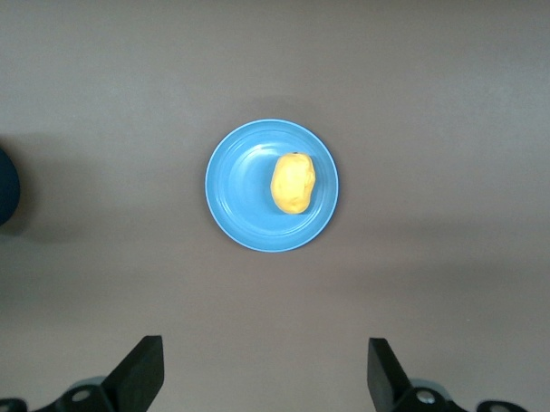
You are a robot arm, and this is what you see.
is the claw on the left of the potato seen at (292, 183)? Yes or no? Yes.
Would a rightward motion of the gripper carry it toward the plate seen at (236, 195)? Yes or no? No.
